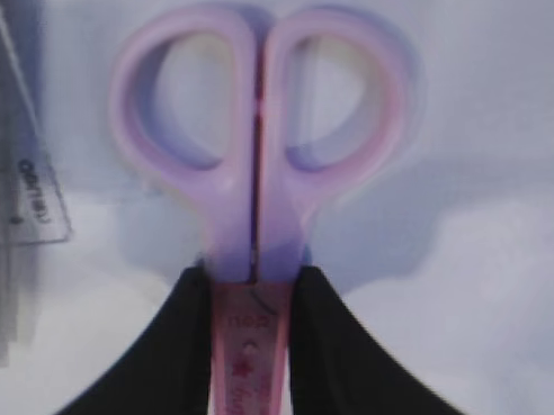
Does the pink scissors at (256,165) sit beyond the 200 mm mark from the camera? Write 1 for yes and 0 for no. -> 0
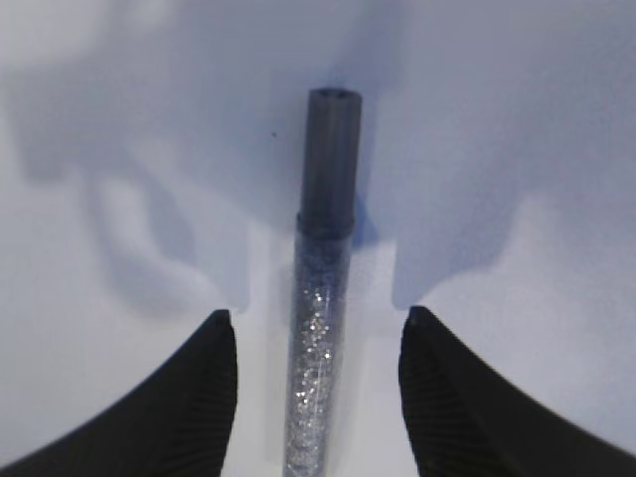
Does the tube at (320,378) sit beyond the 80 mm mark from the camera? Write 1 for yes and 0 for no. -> 1
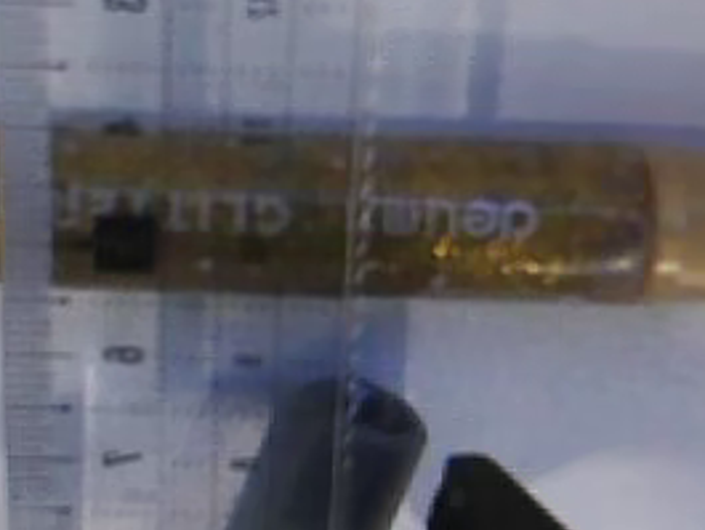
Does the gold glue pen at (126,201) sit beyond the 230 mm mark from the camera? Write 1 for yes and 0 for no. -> 0
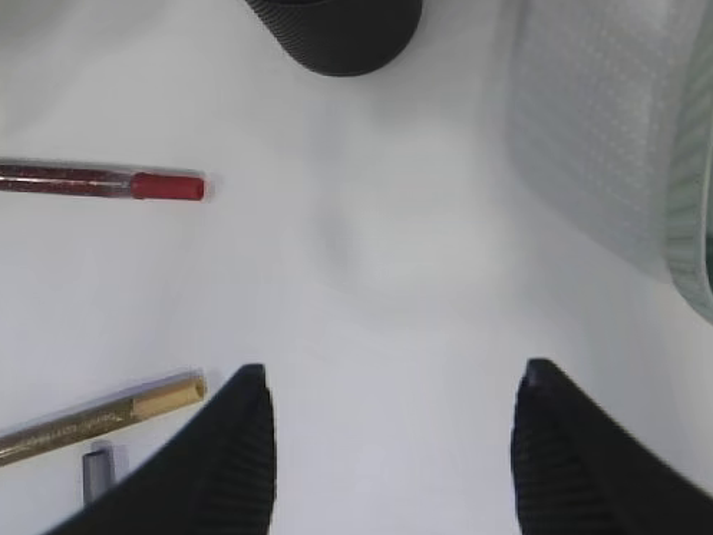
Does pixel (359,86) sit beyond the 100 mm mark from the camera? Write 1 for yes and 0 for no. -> 1
